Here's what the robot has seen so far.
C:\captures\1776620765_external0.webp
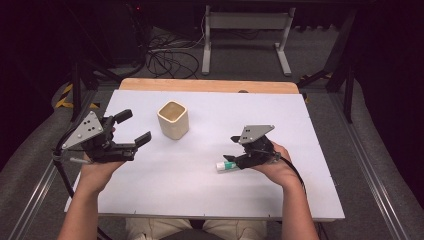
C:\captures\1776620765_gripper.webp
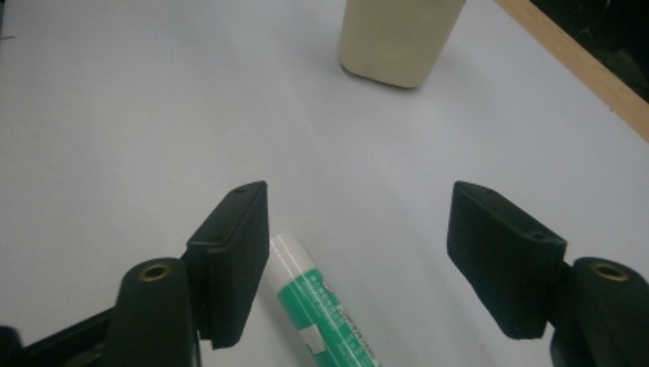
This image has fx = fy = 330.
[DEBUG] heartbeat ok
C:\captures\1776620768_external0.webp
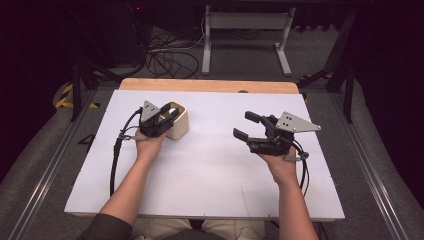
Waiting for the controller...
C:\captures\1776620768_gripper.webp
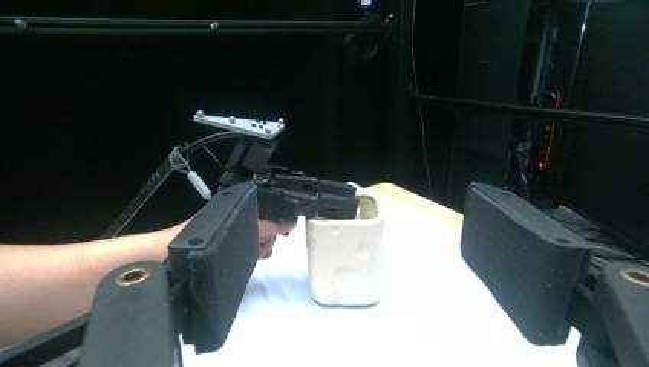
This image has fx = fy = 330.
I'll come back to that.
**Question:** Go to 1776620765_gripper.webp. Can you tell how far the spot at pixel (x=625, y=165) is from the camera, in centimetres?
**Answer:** 28.6 cm

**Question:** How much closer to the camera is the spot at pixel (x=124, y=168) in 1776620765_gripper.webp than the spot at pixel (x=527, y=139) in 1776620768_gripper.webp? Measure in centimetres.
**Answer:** 170.9 cm

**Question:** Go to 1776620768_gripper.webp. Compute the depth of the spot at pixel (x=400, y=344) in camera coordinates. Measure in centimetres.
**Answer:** 31.5 cm

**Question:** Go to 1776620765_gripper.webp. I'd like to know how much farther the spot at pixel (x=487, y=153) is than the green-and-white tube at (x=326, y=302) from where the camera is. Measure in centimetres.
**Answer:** 10.8 cm

